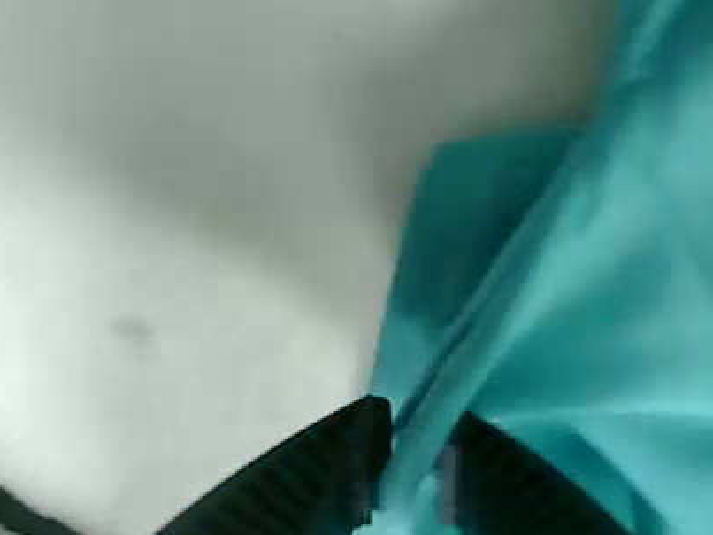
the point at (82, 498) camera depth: 17 centimetres
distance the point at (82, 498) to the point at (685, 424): 12 centimetres
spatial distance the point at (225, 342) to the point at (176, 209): 3 centimetres
